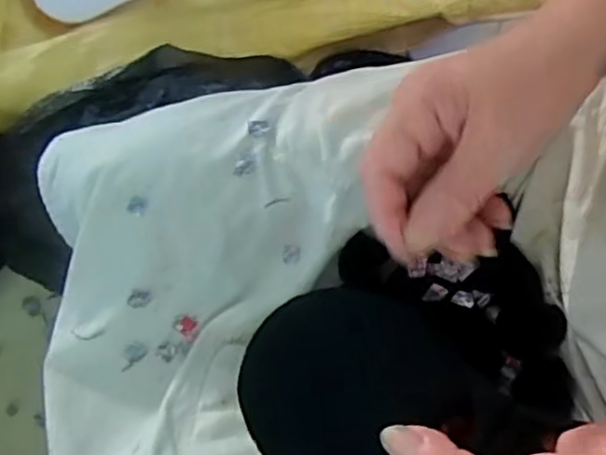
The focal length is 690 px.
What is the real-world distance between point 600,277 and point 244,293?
0.20 metres

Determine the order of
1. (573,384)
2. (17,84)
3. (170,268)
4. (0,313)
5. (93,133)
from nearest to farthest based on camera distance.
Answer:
(573,384), (170,268), (93,133), (17,84), (0,313)

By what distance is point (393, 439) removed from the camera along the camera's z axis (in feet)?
0.98

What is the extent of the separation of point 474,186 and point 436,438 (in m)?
0.11

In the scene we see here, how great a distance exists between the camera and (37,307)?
0.86 m

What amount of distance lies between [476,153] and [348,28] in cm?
37.7

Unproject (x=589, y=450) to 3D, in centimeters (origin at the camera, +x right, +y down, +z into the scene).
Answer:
(11.6, 9.0, 27.4)

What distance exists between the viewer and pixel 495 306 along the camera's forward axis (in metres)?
0.39

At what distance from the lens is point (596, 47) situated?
0.29m

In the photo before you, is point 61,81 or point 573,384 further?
point 61,81

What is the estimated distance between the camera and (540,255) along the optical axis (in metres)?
0.39

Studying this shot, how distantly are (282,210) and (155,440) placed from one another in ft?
0.47

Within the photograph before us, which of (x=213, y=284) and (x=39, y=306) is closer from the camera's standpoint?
(x=213, y=284)

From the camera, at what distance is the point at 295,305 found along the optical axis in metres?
0.34

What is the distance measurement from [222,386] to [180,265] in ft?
0.24

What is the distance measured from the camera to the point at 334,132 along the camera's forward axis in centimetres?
39.3

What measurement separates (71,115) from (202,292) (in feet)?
0.61

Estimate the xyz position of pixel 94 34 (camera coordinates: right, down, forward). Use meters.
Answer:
(-0.195, -0.182, 0.655)

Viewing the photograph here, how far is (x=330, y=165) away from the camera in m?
0.39

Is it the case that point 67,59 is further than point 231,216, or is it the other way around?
point 67,59

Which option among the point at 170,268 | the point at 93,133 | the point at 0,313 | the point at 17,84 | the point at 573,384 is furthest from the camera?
the point at 0,313

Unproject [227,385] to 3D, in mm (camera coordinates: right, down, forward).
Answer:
(-43, 91, 409)

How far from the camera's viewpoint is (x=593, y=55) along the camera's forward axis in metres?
0.29
